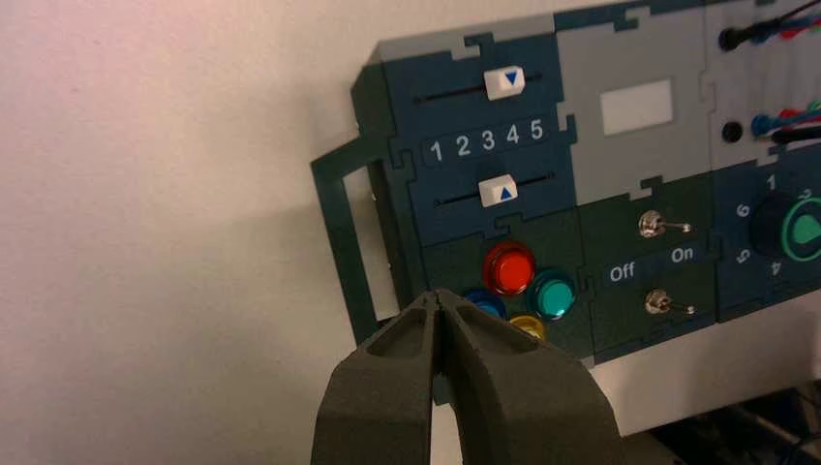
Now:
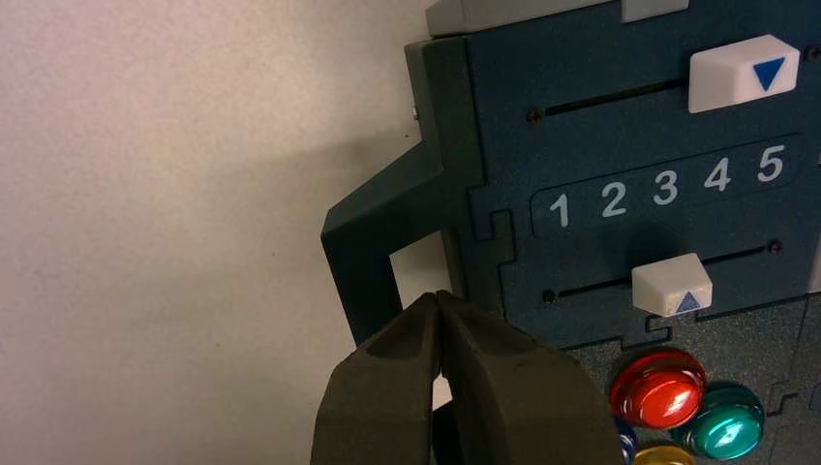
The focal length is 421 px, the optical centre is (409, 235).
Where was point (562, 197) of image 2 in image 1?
[436, 143]
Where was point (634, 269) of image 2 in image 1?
[479, 183]
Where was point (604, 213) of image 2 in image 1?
[459, 153]
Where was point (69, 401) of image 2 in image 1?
[76, 366]
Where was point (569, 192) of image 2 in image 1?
[440, 140]
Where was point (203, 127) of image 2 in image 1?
[226, 141]
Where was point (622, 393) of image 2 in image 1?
[489, 272]
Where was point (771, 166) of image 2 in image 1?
[537, 130]
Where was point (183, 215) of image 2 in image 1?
[202, 201]
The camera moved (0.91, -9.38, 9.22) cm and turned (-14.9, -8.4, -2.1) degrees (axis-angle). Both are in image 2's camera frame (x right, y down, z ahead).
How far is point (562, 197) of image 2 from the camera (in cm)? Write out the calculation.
Match in image 1: (436, 143)
Lens distortion: small
Corrected for the turn = (436, 143) rotated by (14.9, 8.4, 2.1) degrees = (511, 17)
Parallax in y = 17 - 197 = -180 px
Pixels from centre = 17 - 235 = -218 px
Depth = (focal length * move down - pixels from centre * move ahead) / parallax = (421 * (-9.38) - (-218) * 9.22) / (-180) = (-3948.98 - (-2009.96)) / (-180) = -1939.02 / (-180) = 10.8 cm
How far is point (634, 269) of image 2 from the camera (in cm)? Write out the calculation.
Match in image 1: (479, 183)
Lens distortion: small
Corrected for the turn = (479, 183) rotated by (14.9, 8.4, 2.1) degrees = (557, 65)
Parallax in y = 65 - 269 = -204 px
Pixels from centre = 65 - 235 = -170 px
Depth = (focal length * move down - pixels from centre * move ahead) / parallax = (421 * (-9.38) - (-170) * 9.22) / (-204) = (-3948.98 - (-1567.4)) / (-204) = -2381.58 / (-204) = 11.7 cm
